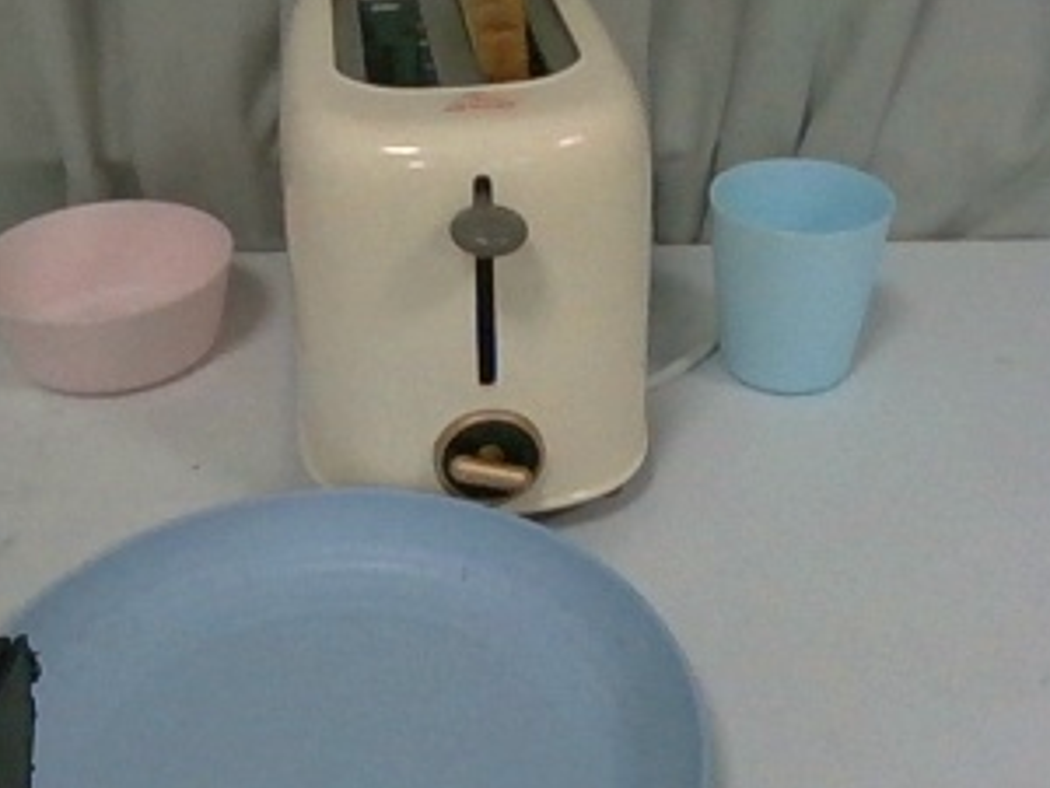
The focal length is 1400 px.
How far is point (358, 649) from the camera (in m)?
0.47
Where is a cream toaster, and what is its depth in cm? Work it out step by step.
Position in the image: (470, 211)
Endpoints: (288, 234), (649, 234)
Span in pixels = 649 − 288 = 361 px
True span ≈ 12.6 cm
Distance from the camera = focal length × true span / span in pixels = 1400 × 12.6 / 361 = 48.9 cm
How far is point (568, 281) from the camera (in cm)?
47.4
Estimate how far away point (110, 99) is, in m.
0.68
